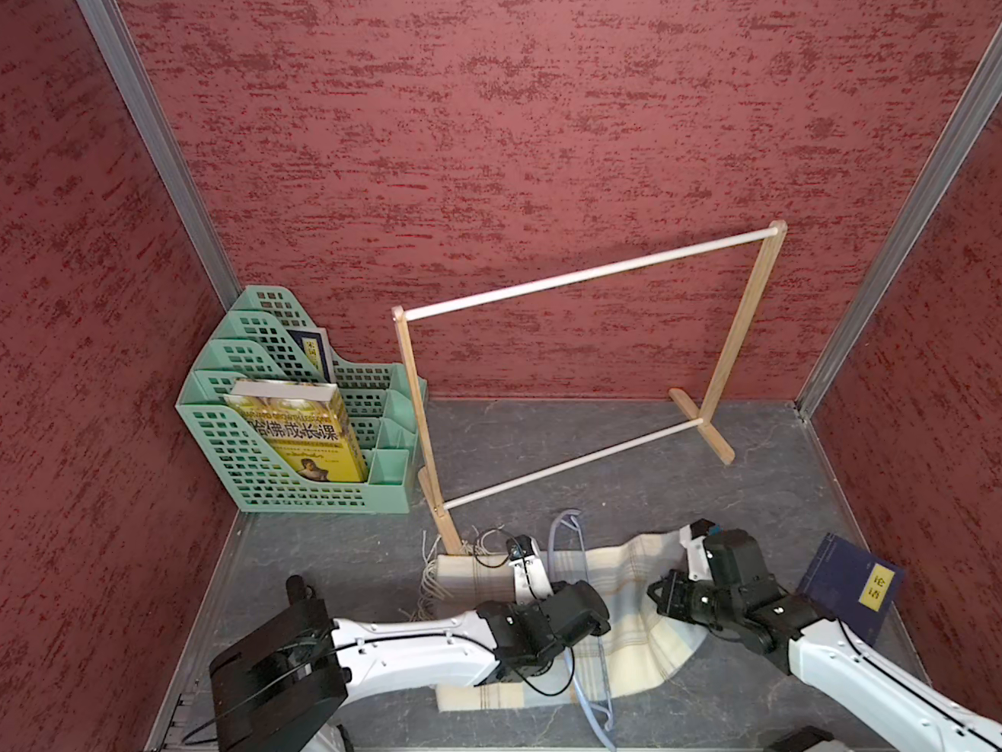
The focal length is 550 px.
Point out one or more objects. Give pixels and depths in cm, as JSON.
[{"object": "green plastic file organizer", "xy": [288, 426], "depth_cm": 90.1}, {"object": "wooden clothes rack", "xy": [703, 414], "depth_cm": 116.2}, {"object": "dark book in organizer", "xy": [315, 340], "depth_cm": 110.3}]
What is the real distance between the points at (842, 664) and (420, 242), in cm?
87.3
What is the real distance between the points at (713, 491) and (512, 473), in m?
0.40
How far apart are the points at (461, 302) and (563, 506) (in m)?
0.48
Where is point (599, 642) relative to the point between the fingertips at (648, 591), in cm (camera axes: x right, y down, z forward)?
-7.4, 8.4, 1.3
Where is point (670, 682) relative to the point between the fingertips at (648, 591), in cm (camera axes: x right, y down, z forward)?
2.7, 13.0, -2.9
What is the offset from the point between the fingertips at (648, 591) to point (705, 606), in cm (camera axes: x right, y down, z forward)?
4.4, -1.5, -13.5
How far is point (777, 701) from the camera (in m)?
0.84
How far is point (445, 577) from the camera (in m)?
0.94
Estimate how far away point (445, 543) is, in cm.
99.3
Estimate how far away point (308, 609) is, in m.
0.47
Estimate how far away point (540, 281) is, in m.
0.75
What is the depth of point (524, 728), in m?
0.81
